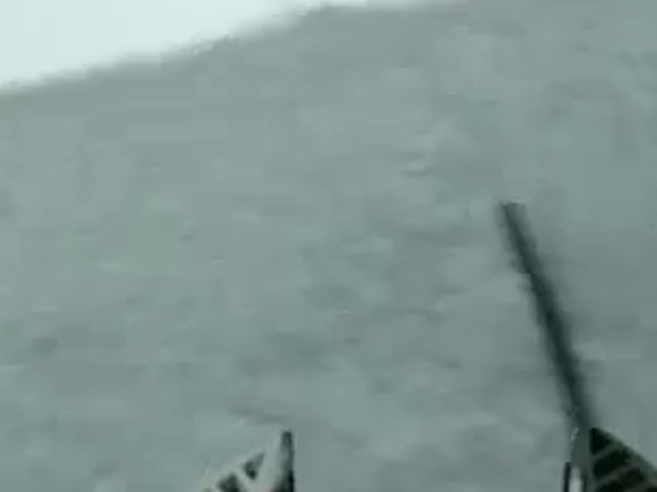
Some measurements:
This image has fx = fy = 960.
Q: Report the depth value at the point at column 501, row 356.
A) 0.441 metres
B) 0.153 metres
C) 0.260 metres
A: C)
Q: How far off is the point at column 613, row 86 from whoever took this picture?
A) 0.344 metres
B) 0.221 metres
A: A)
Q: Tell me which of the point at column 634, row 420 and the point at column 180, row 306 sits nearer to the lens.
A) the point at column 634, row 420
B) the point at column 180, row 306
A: A)
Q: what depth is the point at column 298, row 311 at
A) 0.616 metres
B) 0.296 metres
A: B)
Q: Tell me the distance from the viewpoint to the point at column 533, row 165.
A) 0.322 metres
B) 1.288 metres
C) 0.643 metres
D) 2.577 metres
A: A)
